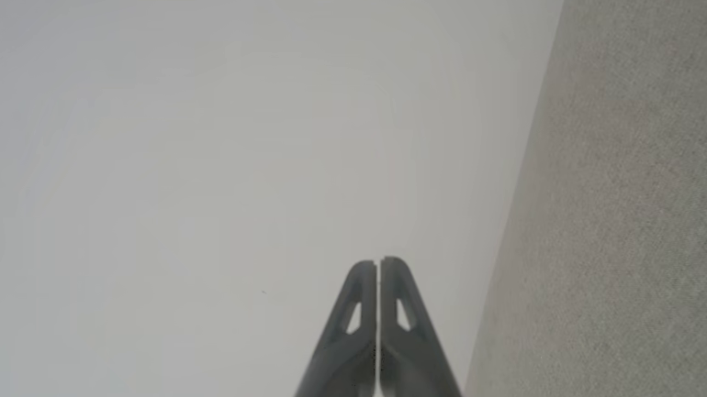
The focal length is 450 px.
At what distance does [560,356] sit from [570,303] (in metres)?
0.045

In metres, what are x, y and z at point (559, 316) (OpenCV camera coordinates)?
(0.152, 0.087, 0.330)

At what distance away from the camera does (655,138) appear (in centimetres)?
22.3

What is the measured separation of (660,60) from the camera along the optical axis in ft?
0.719

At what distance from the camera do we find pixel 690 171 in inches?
7.66

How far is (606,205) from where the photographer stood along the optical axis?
27.1 cm

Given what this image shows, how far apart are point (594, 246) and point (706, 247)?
9.9 cm

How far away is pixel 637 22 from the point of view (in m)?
0.242

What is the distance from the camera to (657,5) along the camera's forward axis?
0.223 m

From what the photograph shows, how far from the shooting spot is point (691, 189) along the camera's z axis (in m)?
0.194

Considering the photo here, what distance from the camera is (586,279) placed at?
29.2cm

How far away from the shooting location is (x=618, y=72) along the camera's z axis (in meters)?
0.263

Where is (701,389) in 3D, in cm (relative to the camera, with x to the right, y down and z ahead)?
(14.9, 8.2, 18.6)

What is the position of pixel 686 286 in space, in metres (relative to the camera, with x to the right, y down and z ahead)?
(0.150, 0.040, 0.198)
